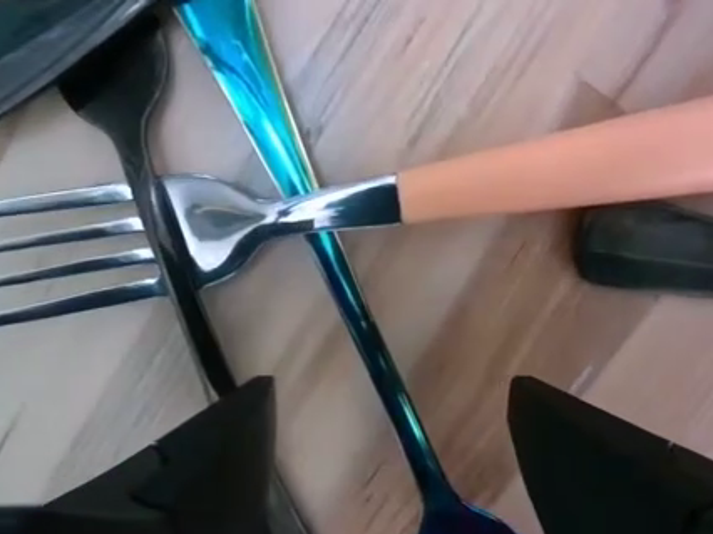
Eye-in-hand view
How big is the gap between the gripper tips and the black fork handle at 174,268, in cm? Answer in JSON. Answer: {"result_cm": 5}
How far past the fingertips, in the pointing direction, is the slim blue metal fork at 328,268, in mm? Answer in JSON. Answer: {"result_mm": 14}
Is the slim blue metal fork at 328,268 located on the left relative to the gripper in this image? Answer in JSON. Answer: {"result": true}
